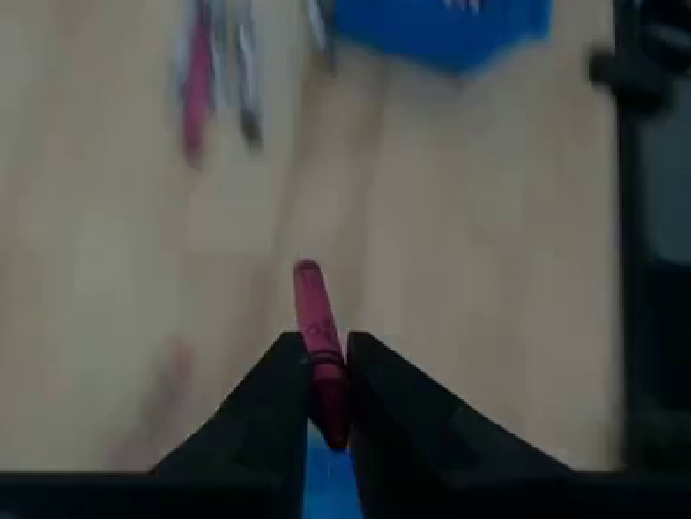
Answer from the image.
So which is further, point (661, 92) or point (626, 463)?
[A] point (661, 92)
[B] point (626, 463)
A

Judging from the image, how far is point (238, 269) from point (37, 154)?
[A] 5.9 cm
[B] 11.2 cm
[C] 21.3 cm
B

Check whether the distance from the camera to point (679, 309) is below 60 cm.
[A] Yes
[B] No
A

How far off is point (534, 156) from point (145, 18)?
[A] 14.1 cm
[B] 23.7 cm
B

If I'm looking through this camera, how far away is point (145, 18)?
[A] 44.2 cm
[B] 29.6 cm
B

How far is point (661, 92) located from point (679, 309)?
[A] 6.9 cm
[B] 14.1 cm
B

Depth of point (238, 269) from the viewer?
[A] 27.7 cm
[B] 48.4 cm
A

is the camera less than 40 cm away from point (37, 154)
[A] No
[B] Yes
B

